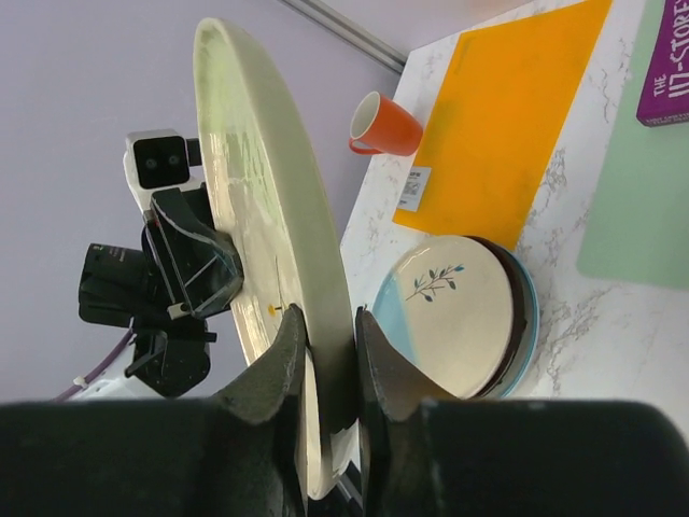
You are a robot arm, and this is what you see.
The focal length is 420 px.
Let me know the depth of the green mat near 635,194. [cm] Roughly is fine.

The depth is 38 cm.

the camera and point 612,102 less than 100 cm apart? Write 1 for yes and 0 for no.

1

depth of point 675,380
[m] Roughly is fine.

0.32 m or so.

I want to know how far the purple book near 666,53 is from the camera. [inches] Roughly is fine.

Close to 14 in.

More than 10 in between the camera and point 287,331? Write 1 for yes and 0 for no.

0

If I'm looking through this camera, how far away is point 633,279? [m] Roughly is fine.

Around 0.36 m.

